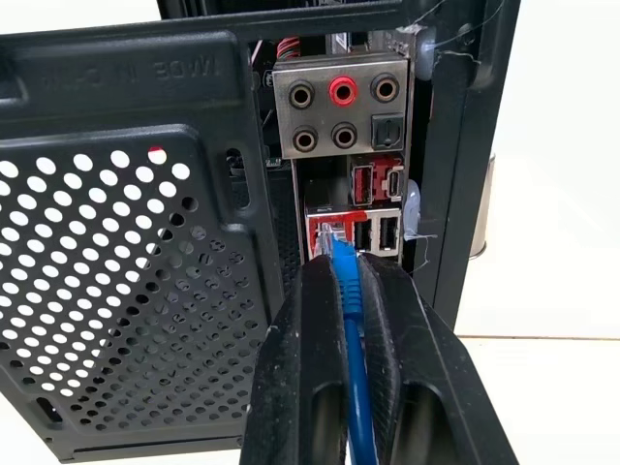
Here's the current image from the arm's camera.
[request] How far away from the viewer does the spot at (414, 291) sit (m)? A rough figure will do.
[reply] Depth: 0.07 metres.
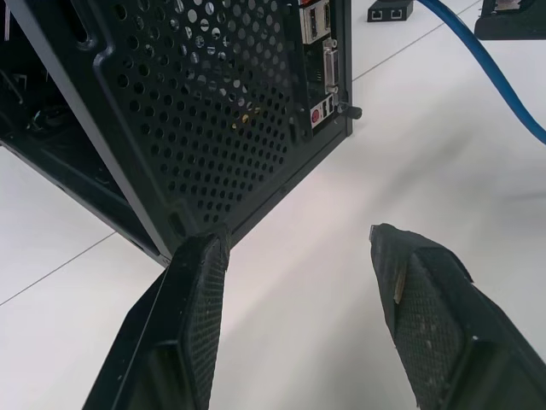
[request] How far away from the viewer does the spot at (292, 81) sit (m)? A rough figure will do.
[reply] Depth: 0.21 metres.
